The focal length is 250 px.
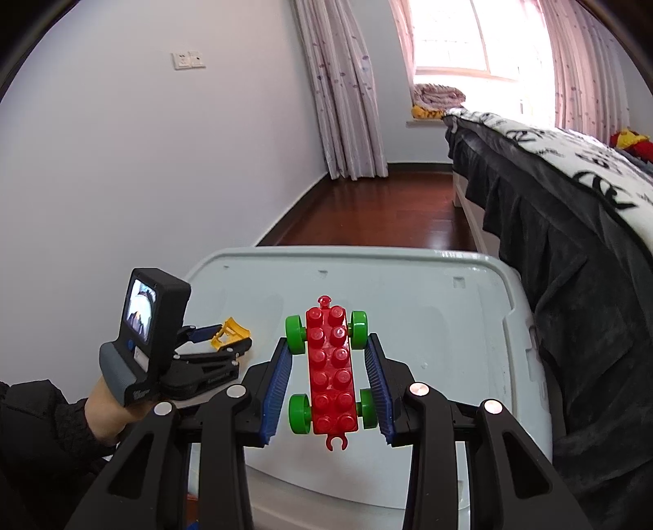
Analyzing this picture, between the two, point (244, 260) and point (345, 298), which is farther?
point (244, 260)

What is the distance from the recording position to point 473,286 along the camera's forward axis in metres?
0.330

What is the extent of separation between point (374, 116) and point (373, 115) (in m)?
0.011

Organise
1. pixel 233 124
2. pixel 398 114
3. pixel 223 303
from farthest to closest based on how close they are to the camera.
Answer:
1. pixel 398 114
2. pixel 233 124
3. pixel 223 303

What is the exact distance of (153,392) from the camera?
15.3 cm

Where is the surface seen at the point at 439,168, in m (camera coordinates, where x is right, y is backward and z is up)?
(0.919, -1.778, 0.958)

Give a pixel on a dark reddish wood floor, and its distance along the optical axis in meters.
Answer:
[379,212], 1.401 meters

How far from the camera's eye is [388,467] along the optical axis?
181 millimetres

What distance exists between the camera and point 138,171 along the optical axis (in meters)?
0.528

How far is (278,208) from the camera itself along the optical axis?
131.9 centimetres

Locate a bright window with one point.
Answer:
[449,36]

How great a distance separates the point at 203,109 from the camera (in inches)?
27.50

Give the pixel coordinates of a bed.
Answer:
(571, 183)

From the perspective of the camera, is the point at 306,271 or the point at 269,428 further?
the point at 306,271

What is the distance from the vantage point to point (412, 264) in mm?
398

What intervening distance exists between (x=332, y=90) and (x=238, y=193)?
1255 millimetres

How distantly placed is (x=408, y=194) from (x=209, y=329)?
5.121ft

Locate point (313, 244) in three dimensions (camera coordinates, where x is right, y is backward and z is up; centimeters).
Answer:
(-7.8, -127.0, 20.2)

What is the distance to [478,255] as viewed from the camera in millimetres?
368

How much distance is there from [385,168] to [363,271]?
167.4cm
